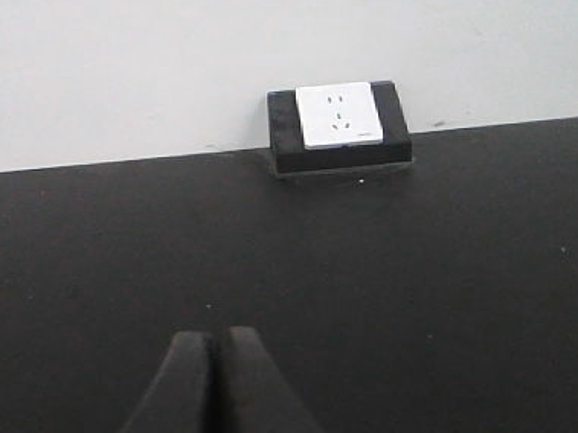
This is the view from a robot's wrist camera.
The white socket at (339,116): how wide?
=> 8.5 centimeters
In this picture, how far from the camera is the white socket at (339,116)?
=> 81.4 centimeters
